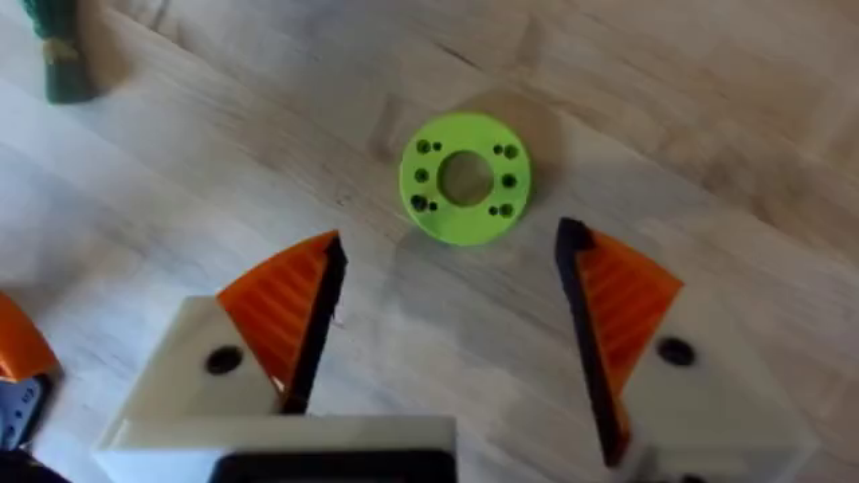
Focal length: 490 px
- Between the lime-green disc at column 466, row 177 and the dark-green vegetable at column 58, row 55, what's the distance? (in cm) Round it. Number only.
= 31
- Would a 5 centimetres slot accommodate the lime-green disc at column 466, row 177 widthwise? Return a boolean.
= false
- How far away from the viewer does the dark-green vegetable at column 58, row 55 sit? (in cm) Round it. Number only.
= 36
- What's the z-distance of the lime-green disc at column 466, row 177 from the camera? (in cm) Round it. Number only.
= 33
